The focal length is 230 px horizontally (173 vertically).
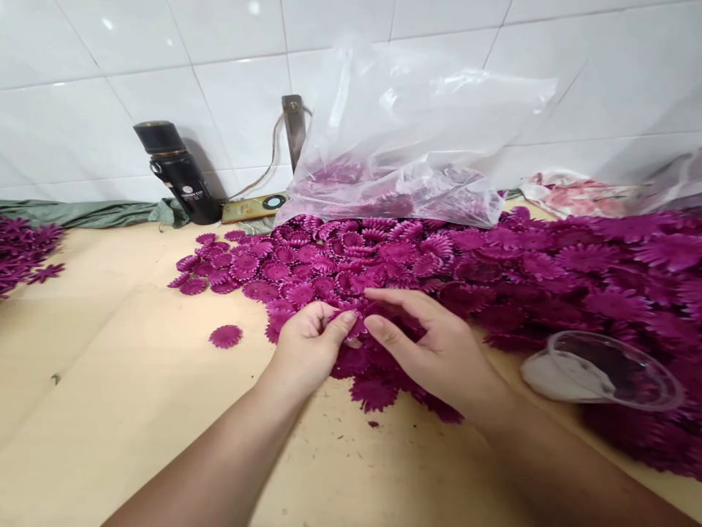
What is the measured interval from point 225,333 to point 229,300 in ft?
0.230

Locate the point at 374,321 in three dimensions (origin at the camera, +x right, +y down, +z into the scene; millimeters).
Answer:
(15, 57, 174)

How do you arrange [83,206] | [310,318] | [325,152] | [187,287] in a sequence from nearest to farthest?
1. [310,318]
2. [187,287]
3. [325,152]
4. [83,206]

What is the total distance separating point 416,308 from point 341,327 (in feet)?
0.211

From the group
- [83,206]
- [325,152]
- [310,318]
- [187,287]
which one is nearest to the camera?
[310,318]

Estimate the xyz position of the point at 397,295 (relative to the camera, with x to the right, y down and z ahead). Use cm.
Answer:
(3.8, 3.6, 21.1)

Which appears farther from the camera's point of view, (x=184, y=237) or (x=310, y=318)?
(x=184, y=237)

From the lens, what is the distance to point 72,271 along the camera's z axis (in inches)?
13.81

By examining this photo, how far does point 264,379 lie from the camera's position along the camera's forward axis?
0.164m

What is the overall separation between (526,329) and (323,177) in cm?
36.9

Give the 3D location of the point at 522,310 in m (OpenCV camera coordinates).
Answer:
(0.175, 0.066, 0.284)

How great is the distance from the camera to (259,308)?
12.00 inches

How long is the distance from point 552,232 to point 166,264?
577 mm

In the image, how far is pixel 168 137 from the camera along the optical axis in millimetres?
329

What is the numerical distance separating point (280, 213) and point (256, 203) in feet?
0.432

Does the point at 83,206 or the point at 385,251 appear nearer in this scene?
the point at 385,251

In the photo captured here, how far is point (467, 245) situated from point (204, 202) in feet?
1.582

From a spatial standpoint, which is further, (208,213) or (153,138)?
(208,213)

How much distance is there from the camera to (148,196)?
488 mm

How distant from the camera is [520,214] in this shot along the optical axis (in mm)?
370

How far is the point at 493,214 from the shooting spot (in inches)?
13.65

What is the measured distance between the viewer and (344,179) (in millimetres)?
375

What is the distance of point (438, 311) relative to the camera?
19.1cm
